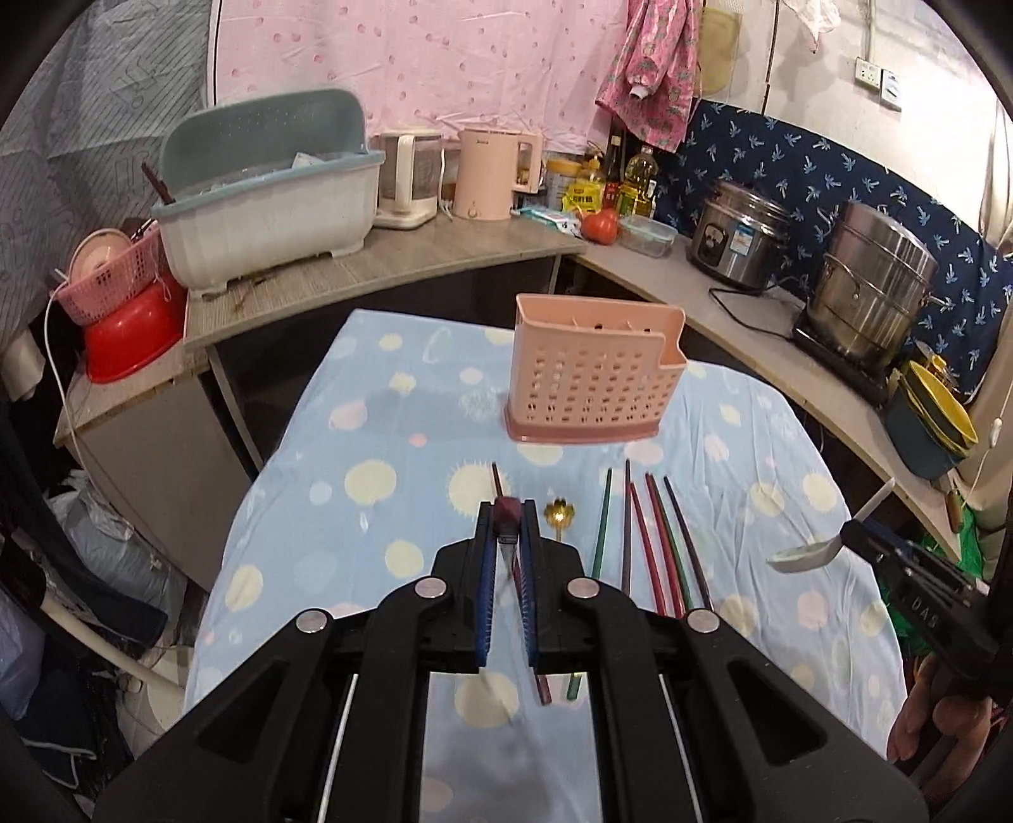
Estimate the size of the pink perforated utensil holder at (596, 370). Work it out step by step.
Real span ~ 15.8 cm
Edges: (590, 443), (603, 299)
Span in pixels = sqrt((603 - 590)**2 + (443 - 299)**2) = 145 px
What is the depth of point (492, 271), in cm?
104.7
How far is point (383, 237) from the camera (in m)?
0.699
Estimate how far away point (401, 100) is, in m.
0.660
